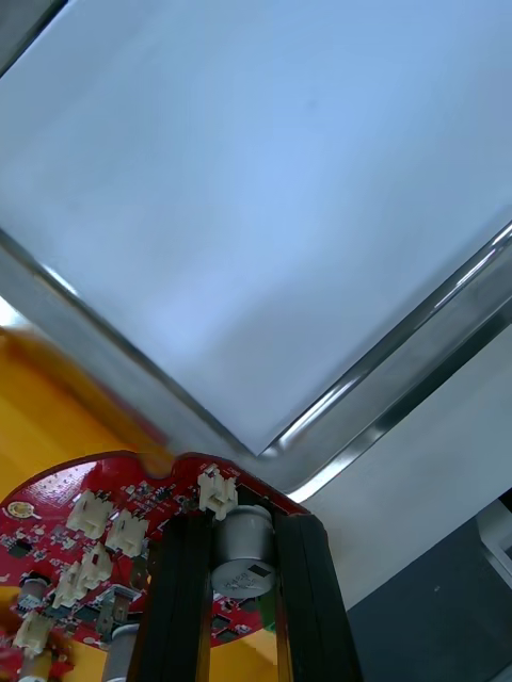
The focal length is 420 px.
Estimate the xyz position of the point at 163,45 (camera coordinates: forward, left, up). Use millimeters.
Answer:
(179, 35, 123)

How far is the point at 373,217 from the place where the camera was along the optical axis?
0.689 feet

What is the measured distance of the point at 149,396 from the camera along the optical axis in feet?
0.698

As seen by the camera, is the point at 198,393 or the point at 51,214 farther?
the point at 198,393

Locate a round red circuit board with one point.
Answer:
(96, 512)

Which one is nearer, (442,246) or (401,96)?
(401,96)

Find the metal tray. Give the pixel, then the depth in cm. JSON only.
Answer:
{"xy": [405, 352], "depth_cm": 21.7}

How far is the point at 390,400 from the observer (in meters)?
0.211

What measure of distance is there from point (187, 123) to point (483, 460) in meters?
0.259

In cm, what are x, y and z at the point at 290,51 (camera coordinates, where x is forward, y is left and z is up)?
(18.5, -2.0, 12.5)

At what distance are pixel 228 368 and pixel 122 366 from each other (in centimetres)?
5.5

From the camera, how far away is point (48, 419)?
18.7 centimetres

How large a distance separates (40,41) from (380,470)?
0.913 feet

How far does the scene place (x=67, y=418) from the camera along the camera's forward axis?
0.638 feet

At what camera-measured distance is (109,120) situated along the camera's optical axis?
18.5 cm

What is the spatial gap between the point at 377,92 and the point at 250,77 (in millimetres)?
60

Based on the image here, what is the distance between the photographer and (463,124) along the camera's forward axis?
0.203m

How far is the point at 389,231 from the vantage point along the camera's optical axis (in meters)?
0.213

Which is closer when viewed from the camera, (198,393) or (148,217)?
(148,217)
